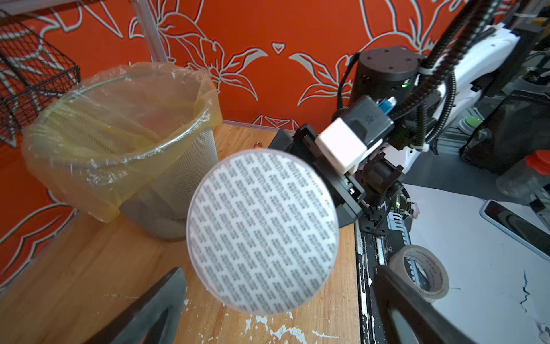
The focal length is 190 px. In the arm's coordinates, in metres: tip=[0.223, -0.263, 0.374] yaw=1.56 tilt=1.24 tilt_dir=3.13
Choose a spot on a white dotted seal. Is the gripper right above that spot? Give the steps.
White dotted seal: pixel (261, 232)
Going straight down, the gripper lands at: (278, 290)
Error right in the image ≈ -0.010 m
Error up in the image ≈ 0.024 m
Image right, in the arm's axes = (cos(yaw), sin(yaw)) = (cos(1.56), sin(1.56)) = (0.011, 1.000)
Image up, in the arm's axes = (-sin(yaw), cos(yaw)) = (-1.000, 0.011)
Move = error right × image right + error up × image up = -0.010 × (0.011, 1.000) + 0.024 × (-1.000, 0.011) = (-0.024, -0.010) m
Target = tip + move = (0.223, -0.263) + (-0.024, -0.010) = (0.199, -0.273) m
Distance to move = √((-0.024)² + (-0.010)²) = 0.026 m
Lined up (within 0.02 m)? 0.026 ≥ 0.02, so no
